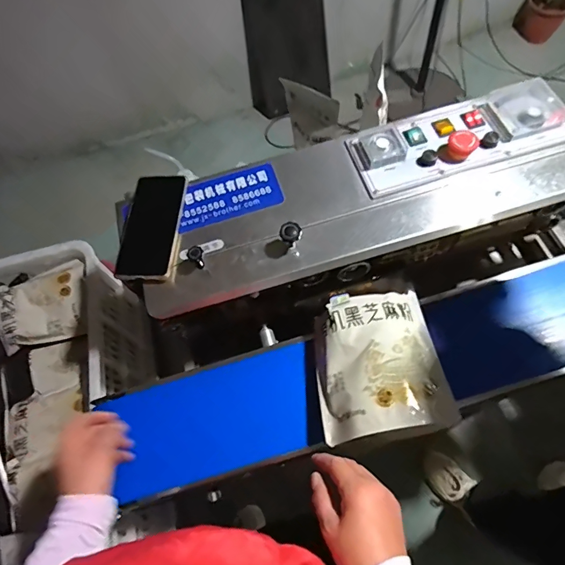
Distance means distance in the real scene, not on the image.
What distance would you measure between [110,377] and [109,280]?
0.759 ft

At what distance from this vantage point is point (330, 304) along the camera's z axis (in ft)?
1.813

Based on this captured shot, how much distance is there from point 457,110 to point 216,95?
173.1 cm

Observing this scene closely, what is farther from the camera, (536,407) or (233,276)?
(536,407)

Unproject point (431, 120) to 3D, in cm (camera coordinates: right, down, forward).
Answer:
(21.3, -23.2, 59.6)

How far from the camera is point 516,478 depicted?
48.32 inches

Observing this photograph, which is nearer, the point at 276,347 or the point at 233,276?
the point at 233,276

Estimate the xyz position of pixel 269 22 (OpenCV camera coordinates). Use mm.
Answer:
(-48, -990, 1591)

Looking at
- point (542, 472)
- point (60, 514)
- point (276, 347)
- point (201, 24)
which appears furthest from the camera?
point (201, 24)

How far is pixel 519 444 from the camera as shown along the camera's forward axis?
1.261 meters

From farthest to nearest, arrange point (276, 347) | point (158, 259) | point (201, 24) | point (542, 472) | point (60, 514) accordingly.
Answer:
point (201, 24), point (542, 472), point (276, 347), point (158, 259), point (60, 514)

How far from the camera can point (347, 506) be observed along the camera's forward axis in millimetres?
379

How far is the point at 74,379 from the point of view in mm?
740

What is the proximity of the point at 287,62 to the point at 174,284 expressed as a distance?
5.072 ft

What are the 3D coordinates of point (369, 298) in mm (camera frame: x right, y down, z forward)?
(114, 21, 547)

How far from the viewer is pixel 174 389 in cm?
59.6

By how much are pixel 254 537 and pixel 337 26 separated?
193.3 cm

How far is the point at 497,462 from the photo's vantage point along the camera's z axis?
4.217ft

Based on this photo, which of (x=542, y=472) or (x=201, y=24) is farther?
(x=201, y=24)

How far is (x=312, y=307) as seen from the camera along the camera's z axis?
0.577 m

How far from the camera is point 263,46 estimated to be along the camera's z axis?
65.82 inches

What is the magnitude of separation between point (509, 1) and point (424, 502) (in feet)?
7.144

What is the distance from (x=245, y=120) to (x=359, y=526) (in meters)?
1.806
